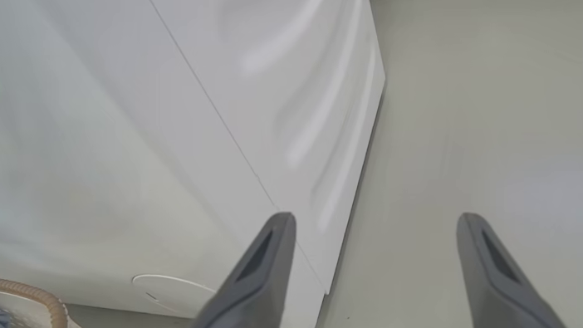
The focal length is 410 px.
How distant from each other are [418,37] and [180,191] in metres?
0.597

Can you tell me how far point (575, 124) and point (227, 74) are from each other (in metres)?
0.437

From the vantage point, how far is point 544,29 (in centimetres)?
60.8

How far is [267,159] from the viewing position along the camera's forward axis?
0.315 m

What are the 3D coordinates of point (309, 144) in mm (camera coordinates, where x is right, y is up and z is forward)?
(17, 17, 381)

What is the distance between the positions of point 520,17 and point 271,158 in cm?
58.2

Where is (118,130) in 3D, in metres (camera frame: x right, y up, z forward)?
(-0.083, 0.016, 0.215)

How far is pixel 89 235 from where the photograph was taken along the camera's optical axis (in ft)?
1.112

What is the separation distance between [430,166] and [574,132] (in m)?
0.182

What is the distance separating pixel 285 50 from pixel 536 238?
12.21 inches

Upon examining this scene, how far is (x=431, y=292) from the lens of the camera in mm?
394

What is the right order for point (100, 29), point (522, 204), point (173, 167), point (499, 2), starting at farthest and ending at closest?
point (499, 2) → point (522, 204) → point (173, 167) → point (100, 29)

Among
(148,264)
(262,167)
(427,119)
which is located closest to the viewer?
(262,167)

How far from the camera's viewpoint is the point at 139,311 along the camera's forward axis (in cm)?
51.5

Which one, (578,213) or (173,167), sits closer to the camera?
(173,167)

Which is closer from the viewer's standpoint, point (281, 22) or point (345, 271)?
point (281, 22)

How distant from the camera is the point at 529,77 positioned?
0.548 meters

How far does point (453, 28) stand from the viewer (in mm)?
694

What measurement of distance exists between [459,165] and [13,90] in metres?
0.440

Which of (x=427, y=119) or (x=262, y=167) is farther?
(x=427, y=119)

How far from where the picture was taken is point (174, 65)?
22.9 centimetres

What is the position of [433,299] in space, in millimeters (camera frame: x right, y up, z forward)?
(140, -134, 388)

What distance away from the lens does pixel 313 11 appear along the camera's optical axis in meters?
0.387
